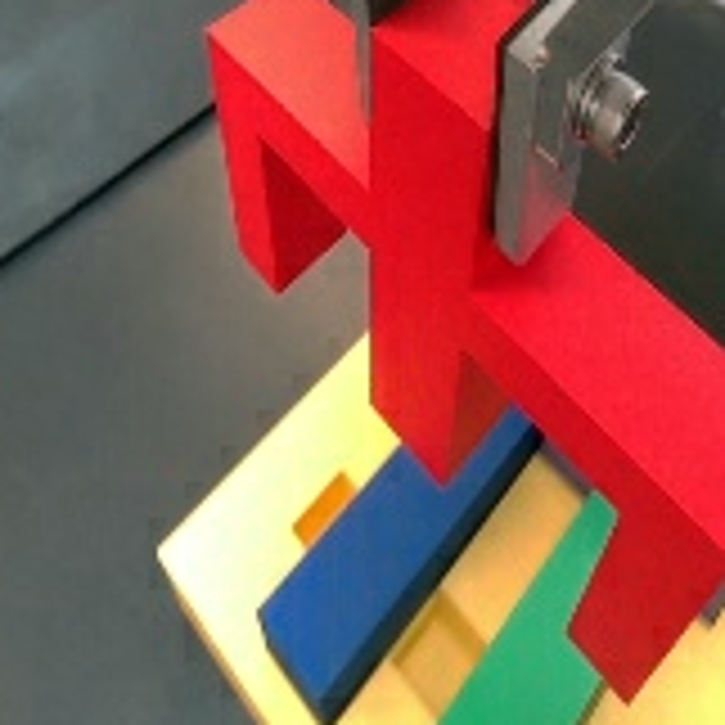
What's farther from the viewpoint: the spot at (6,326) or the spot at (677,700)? the spot at (6,326)
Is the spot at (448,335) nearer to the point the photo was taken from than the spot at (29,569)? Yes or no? yes
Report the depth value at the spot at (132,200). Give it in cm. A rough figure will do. around 50 centimetres
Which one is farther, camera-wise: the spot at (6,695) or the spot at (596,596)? the spot at (6,695)
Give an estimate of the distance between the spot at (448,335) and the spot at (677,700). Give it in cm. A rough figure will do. around 20 centimetres
